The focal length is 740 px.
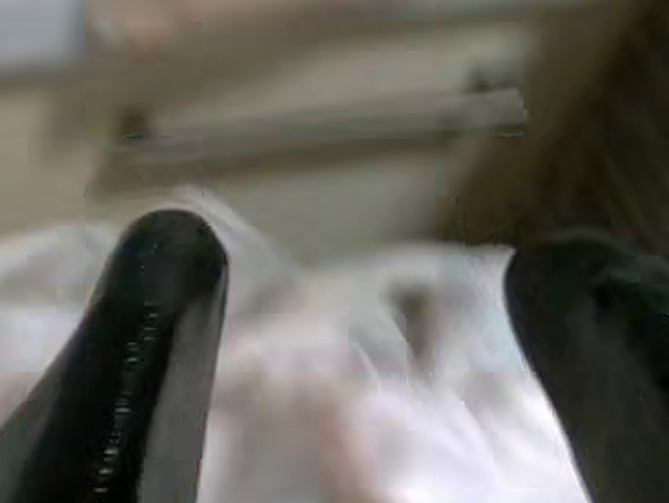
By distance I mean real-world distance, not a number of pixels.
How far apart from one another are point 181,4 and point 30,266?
0.477 feet

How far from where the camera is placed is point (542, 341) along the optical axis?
0.093 meters

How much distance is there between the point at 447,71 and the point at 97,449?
303mm

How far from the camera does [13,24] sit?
280mm

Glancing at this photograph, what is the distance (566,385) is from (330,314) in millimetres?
172

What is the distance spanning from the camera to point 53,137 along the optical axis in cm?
37.0

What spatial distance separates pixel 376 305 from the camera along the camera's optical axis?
265mm

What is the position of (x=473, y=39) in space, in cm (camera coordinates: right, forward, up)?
(6.1, 32.2, 9.4)

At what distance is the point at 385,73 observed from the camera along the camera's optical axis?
33.5 centimetres

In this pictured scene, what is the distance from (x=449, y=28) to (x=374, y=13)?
0.036 m

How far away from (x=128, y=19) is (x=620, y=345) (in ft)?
0.804

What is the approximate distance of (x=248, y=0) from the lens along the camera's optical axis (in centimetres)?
27.6

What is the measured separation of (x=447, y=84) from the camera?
345 mm

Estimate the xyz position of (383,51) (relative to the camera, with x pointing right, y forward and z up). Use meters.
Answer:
(0.021, 0.323, 0.089)

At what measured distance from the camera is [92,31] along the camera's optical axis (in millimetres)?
269

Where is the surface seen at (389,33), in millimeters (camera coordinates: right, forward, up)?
(23, 314, 94)

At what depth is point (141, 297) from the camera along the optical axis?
0.076 metres
